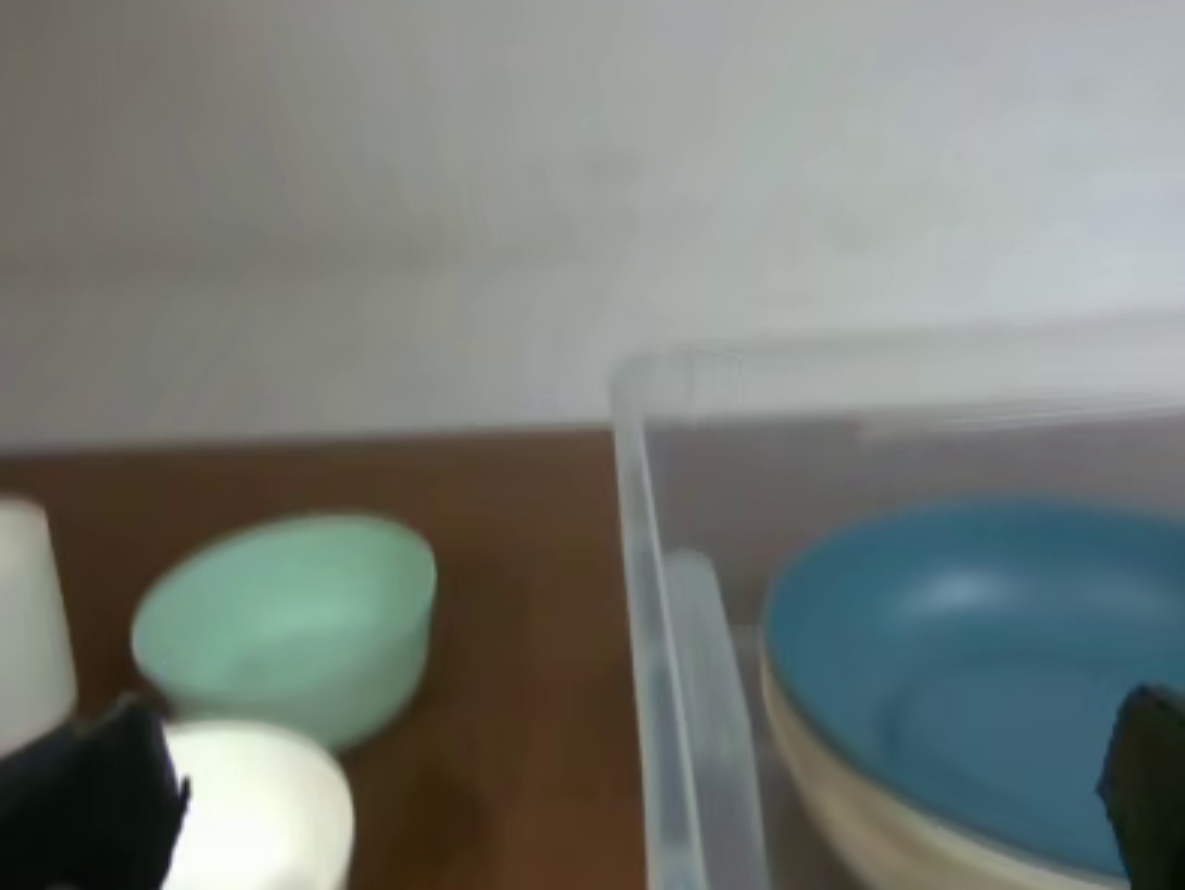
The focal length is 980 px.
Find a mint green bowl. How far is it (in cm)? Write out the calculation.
Pixel: (281, 619)
Edge pixels: (152, 591), (427, 646)
Span in the image = sqrt((427 - 152)^2 + (646 - 591)^2) = 280 px
True span ≈ 11.8 cm
Distance from the camera = focal length * true span / span in the image = 980 * 11.8 / 280 = 41.3 cm
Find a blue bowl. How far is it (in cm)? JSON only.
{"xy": [972, 623], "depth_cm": 37.7}
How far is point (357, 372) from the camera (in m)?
0.645
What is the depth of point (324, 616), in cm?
44.9
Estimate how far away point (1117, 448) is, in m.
0.404
